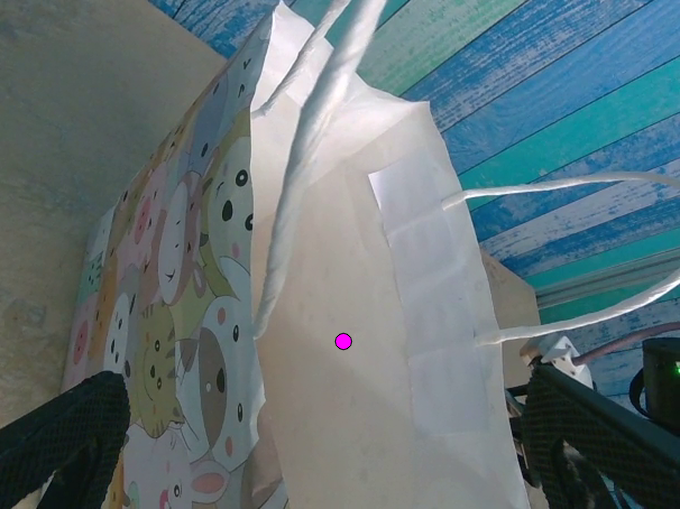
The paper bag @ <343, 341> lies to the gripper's right.
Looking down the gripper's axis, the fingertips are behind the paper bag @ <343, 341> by 0.145 m.
